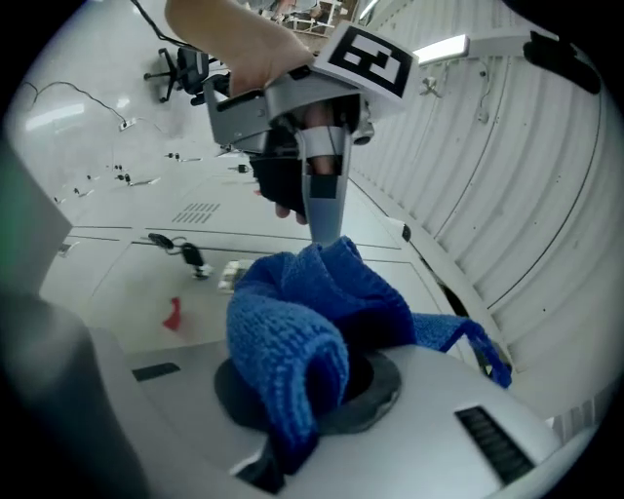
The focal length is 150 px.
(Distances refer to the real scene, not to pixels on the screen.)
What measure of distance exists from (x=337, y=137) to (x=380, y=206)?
1869 mm

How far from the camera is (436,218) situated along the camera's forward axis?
113.2 cm

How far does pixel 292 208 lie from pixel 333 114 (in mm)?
91

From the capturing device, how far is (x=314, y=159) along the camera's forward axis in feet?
0.307

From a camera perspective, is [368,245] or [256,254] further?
[368,245]

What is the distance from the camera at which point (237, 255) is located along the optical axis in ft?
0.511

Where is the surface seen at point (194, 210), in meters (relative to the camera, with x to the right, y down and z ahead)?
(-0.200, -0.066, 0.206)

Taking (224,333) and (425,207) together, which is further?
(425,207)

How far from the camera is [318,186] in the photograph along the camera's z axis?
0.325 feet

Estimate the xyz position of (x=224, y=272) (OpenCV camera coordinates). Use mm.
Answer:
(-90, 24, 137)

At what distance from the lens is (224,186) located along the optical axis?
29.3 cm

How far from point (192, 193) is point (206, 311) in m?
0.277

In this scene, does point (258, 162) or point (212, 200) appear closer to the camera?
point (258, 162)

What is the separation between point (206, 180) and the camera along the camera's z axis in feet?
1.014

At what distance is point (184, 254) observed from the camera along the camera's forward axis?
11.0 cm

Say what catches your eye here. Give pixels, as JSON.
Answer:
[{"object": "cloth", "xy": [292, 313]}]

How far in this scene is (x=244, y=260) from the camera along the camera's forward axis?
0.153m

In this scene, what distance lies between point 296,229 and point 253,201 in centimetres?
11.5
